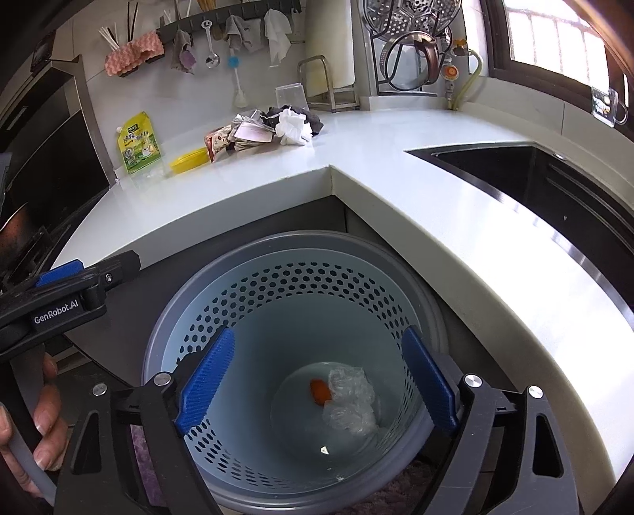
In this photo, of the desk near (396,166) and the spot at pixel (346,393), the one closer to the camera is the desk near (396,166).
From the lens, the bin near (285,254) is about 279 millimeters away.
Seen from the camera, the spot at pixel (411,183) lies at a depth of 193 millimeters.
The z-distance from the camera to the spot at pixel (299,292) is 319 millimeters.
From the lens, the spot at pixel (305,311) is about 335 millimeters away.
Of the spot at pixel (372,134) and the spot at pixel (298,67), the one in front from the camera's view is the spot at pixel (372,134).
